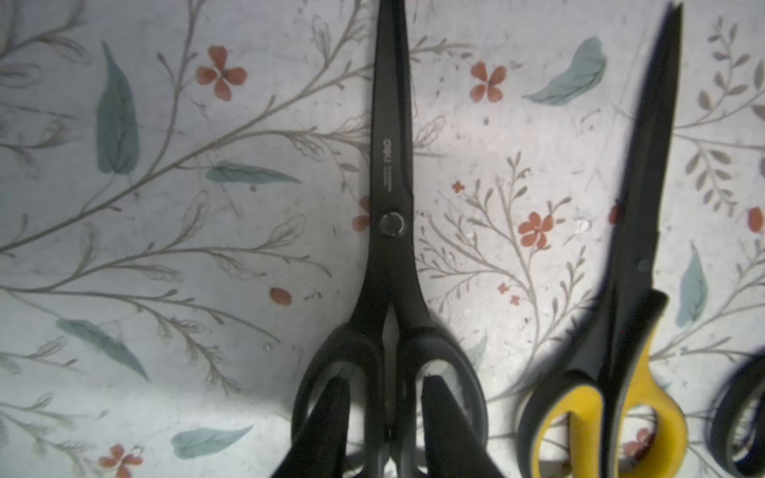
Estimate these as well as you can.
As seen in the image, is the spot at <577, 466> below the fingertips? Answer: yes
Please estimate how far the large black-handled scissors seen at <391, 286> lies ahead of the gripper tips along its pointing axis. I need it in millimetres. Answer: about 13 mm
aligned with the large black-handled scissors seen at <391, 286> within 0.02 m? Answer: no
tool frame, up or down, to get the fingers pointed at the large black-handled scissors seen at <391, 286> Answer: up
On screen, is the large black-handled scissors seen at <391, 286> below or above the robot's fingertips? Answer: above
